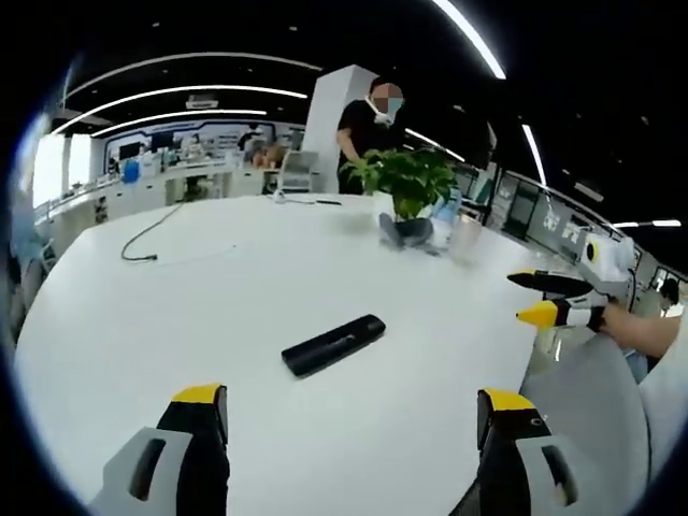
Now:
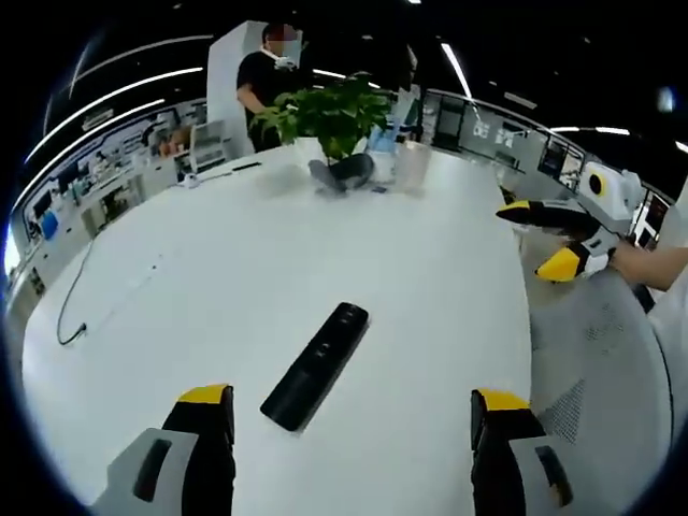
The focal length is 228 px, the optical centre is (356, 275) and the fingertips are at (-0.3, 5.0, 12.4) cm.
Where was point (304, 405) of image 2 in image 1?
[316, 363]
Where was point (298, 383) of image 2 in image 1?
[318, 348]
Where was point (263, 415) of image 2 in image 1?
[282, 358]
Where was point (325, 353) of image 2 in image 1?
[346, 341]
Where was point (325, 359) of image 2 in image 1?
[344, 341]
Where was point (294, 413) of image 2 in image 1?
[306, 365]
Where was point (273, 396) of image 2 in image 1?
[296, 348]
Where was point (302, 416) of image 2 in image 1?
[311, 368]
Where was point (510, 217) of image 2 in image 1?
[517, 281]
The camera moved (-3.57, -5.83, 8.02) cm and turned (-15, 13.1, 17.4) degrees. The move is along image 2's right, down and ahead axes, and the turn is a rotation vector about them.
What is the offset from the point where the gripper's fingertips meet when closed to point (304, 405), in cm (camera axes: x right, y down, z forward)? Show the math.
Same point in image 1: (316, 363)
Lens distortion: too large to triangulate
Estimated depth ≈ 17.0 cm
Right of the camera ≈ -4.4 cm
Down from the camera ≈ 11.2 cm
Offset = (right, down, depth) − fingertips = (-4.4, 11.2, 17.0) − (-0.3, 5.0, 12.4) = (-4.1, 6.2, 4.6) cm
Between the fingers? no
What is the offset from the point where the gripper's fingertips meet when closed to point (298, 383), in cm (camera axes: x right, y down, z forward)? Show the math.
Same point in image 1: (318, 348)
Lens distortion: too large to triangulate
Estimated depth ≈ 18.4 cm
Right of the camera ≈ -5.2 cm
Down from the camera ≈ 9.7 cm
Offset = (right, down, depth) − fingertips = (-5.2, 9.7, 18.4) − (-0.3, 5.0, 12.4) = (-4.9, 4.7, 6.0) cm
Between the fingers? no
